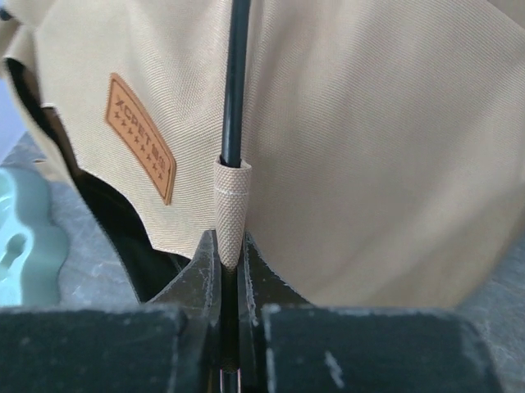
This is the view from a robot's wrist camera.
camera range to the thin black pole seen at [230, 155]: 11 centimeters
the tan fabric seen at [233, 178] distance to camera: 10 centimeters
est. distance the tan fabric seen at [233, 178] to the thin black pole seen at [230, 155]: 1 centimeter
